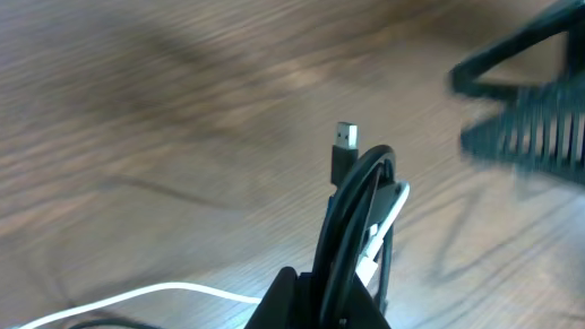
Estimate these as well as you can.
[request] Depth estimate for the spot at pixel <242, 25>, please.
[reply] 36.4 centimeters
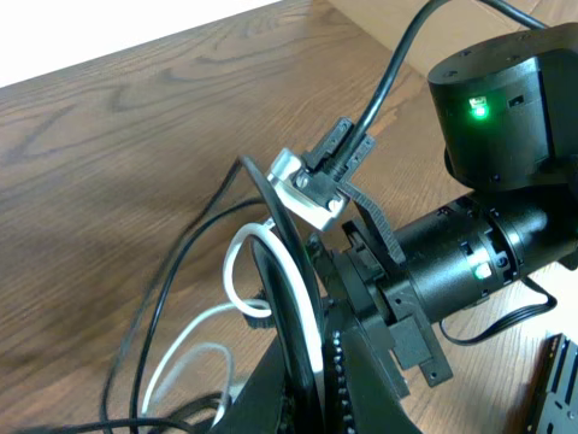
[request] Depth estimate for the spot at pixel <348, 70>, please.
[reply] 73.9 centimeters
